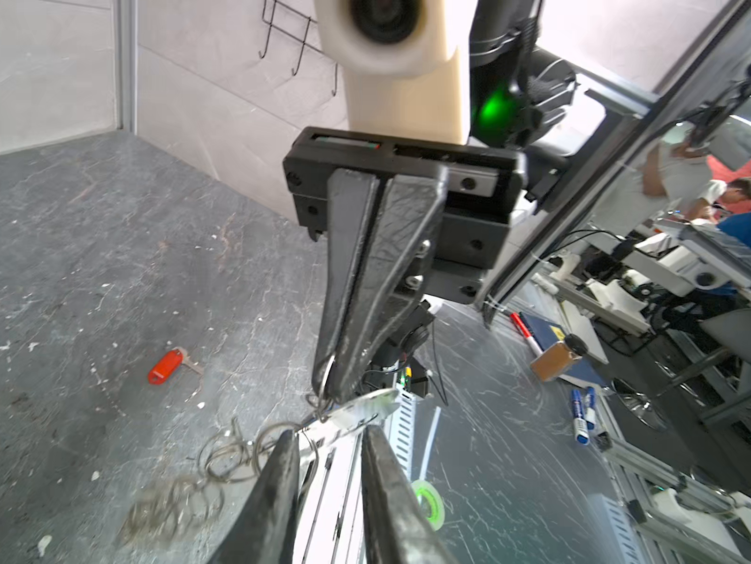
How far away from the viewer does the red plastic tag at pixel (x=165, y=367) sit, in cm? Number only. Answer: 40.4
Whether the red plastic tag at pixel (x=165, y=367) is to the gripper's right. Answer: Nope.
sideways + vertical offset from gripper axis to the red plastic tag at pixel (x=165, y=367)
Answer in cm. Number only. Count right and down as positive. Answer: [-20.9, 20.1]
